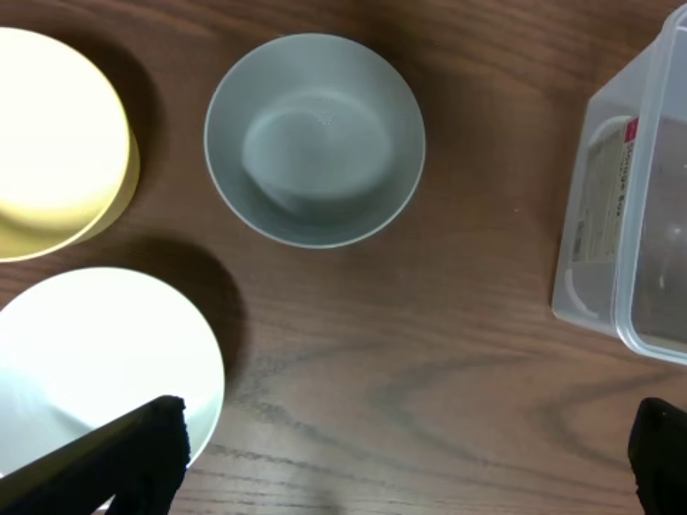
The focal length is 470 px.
Q1. How much is the width of the pale grey bowl at 315,126?
A1. 121 mm

Q2. Estimate how far the yellow bowl at 37,140 lies from the white bowl at 99,344 in the physical scene.
A2. 126 mm

